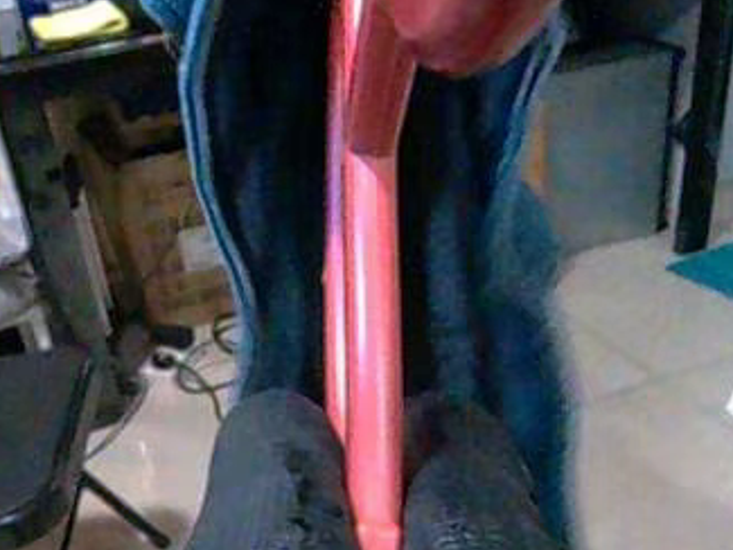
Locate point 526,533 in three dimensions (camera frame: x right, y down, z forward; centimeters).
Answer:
(1.2, 2.0, 6.8)

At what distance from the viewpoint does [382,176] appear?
0.303 ft

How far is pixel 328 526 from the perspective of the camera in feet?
0.216

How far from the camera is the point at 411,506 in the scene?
7.5 centimetres

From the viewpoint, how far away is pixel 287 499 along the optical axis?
6.8 centimetres

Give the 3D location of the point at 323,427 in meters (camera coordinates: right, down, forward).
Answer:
(-0.004, 0.014, 0.082)

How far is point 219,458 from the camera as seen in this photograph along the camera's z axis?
8.0cm

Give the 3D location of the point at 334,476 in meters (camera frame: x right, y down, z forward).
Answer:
(-0.003, 0.017, 0.074)

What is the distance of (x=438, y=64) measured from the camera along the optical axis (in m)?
0.062

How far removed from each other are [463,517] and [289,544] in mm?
14

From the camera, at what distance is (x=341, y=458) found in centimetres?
7.8

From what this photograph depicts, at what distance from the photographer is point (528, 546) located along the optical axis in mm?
67

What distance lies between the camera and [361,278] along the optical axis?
0.089 m
